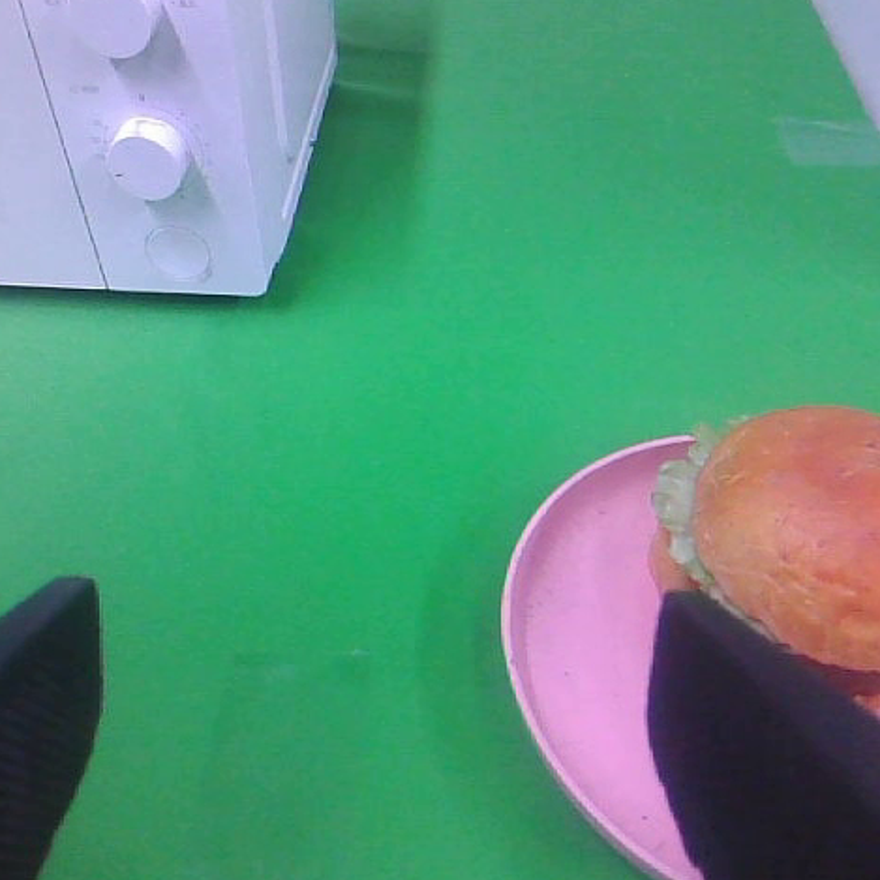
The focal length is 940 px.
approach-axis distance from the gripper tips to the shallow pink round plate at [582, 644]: 21.9 centimetres
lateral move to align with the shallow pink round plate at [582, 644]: right 8.4 centimetres
